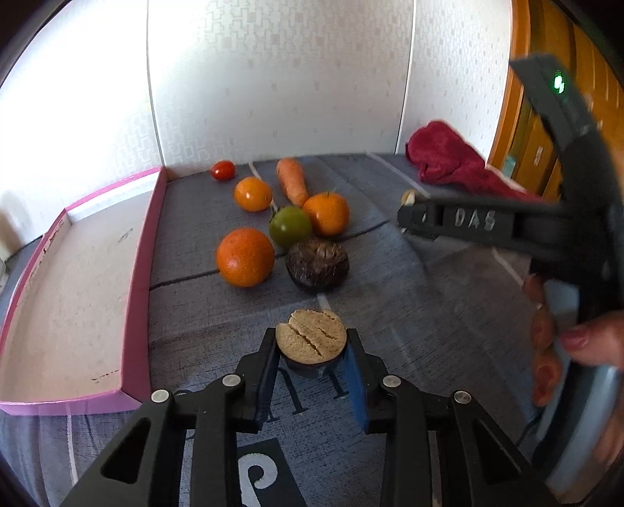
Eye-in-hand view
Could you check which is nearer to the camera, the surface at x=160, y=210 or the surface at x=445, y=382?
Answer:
the surface at x=445, y=382
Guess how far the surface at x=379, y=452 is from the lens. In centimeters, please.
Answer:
9.0 cm
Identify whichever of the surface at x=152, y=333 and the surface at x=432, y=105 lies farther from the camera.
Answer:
the surface at x=432, y=105
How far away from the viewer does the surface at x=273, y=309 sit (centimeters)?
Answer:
14.8 cm
